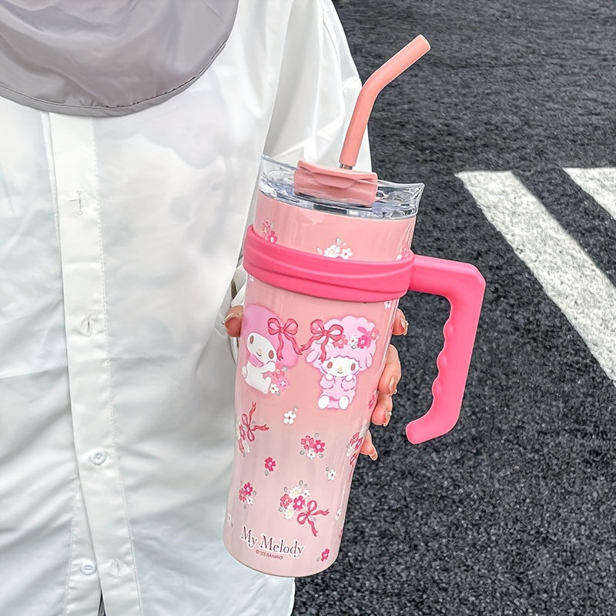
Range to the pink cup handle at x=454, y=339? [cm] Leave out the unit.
77.6
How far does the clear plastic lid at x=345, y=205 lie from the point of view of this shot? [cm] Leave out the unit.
70.4
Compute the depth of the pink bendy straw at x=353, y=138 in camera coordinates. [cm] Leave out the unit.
72.6
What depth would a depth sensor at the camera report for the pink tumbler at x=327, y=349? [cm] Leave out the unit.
73.2
